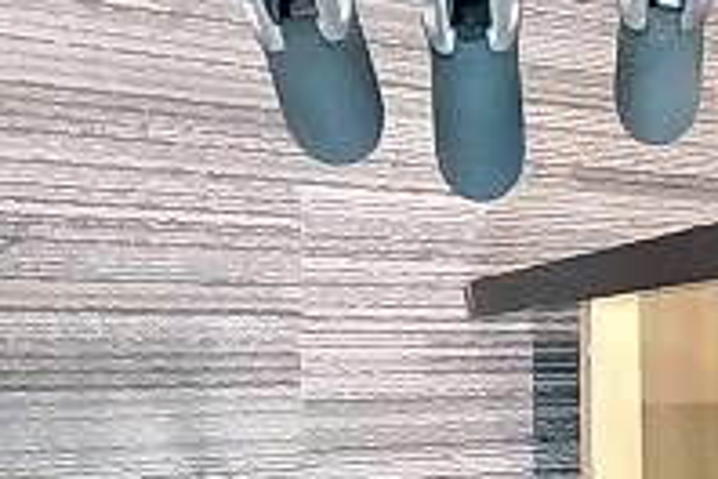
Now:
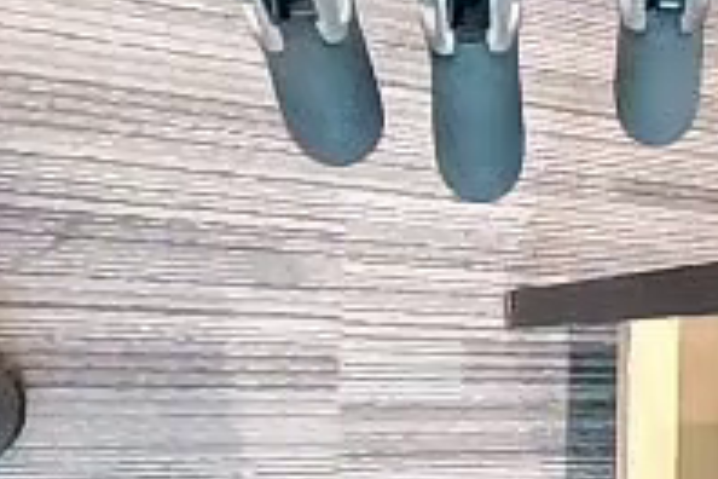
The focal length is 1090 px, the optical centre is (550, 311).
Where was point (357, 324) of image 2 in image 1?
[318, 319]
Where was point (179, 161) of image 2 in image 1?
[131, 160]
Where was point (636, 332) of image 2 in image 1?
[597, 316]
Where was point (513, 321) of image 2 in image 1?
[475, 311]
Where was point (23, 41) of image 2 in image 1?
out of view
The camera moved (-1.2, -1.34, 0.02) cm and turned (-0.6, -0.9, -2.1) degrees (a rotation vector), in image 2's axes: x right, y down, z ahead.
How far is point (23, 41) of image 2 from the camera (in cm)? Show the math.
In image 1: out of view, so can't triangulate
Estimated depth ≈ 52.1 cm
